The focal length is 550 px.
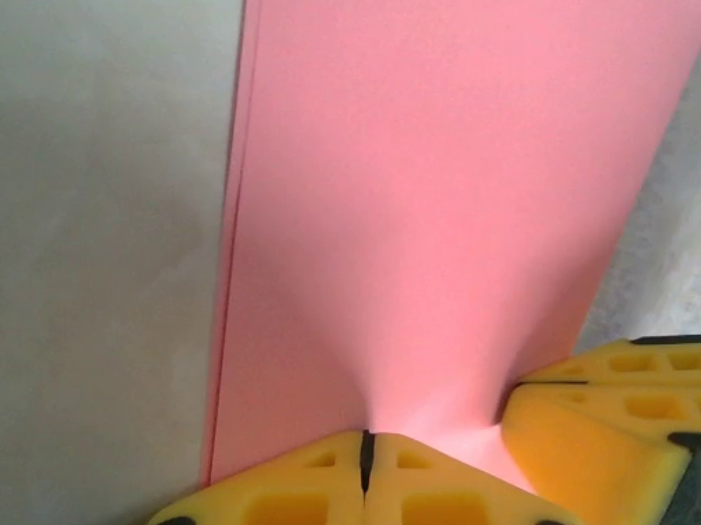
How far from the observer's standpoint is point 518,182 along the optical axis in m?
0.09

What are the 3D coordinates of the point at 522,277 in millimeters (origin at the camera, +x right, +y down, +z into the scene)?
(32, 3, 102)

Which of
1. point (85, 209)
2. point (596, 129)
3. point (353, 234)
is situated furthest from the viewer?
point (596, 129)

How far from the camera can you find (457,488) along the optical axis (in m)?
0.07

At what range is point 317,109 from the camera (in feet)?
0.20

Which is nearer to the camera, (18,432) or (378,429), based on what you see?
(18,432)

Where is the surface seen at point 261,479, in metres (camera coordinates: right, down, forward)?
(-0.012, 0.029, 0.074)

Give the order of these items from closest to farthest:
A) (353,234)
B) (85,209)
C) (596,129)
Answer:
(85,209) → (353,234) → (596,129)

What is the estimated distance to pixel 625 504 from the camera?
9.6 centimetres

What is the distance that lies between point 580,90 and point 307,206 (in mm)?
57

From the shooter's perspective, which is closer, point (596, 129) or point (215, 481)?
point (215, 481)

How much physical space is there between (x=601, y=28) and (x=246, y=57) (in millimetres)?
66

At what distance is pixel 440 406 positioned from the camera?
0.10 meters

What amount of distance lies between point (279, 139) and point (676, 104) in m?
0.11

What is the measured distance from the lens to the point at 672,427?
95 mm

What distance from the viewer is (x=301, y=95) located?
59mm

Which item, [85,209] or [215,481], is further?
[215,481]

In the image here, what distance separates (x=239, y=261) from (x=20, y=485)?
31 mm

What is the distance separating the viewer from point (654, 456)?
0.300ft

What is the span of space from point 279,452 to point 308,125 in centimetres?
4.6

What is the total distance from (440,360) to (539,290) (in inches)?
1.11

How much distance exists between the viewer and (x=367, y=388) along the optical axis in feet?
0.28

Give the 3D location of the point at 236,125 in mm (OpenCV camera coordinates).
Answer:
(-11, -14, 55)
